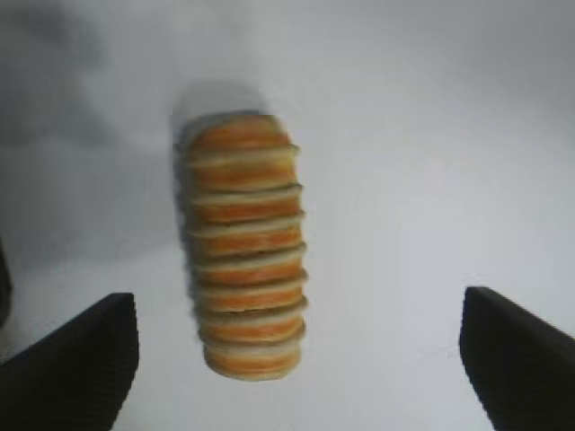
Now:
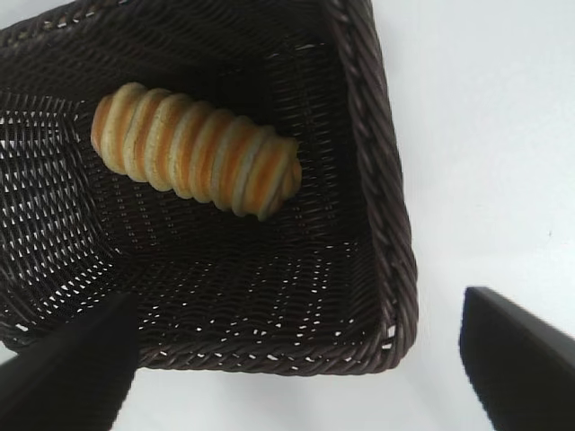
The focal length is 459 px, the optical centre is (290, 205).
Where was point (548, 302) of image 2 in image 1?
[182, 359]
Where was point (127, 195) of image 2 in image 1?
out of view
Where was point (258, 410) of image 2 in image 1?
out of view
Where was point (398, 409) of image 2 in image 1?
out of view
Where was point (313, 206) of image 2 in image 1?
out of view
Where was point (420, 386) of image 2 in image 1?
out of view
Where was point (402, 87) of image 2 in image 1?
out of view
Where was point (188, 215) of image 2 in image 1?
out of view
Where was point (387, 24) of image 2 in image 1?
out of view
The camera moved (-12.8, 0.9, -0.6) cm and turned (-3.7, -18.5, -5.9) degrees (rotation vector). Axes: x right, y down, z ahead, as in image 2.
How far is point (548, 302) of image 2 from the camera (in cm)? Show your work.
In image 1: (182, 359)
Lens distortion: small
Without the rotation = (182, 359) rotated by (3.7, 18.5, 5.9) degrees = (320, 319)
Disparity in x = 320 - 548 = -228 px
Pixels from centre = 320 - 290 = 30 px
Depth = (focal length * move right - pixels from centre * move ahead) / disparity = (459 * (-12.8) - 30 * (-0.6)) / (-228) = (-5875.2 - (-18)) / (-228) = -5857.2 / (-228) = 25.7 cm
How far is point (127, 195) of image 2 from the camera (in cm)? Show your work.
In image 1: out of view, so can't triangulate
Estimated depth: about 32.0 cm
